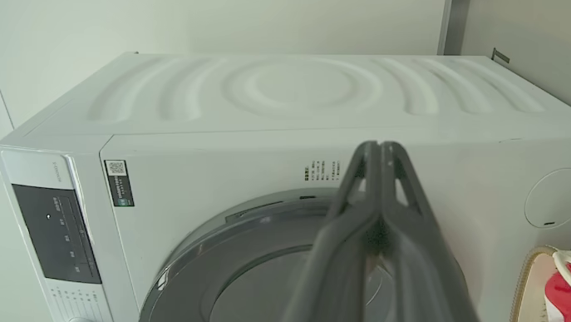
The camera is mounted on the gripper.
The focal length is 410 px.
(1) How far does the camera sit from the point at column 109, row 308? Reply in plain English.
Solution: 51.6 centimetres.
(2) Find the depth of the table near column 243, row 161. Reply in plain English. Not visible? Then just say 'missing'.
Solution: missing
